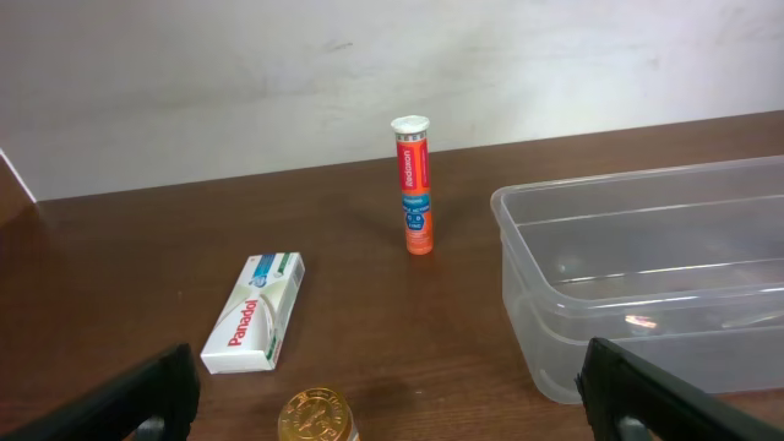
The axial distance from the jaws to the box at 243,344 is 15 centimeters.
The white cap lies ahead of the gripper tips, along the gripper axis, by 27 centimeters.
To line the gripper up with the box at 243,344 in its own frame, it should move 11 centimeters left and 14 centimeters down.
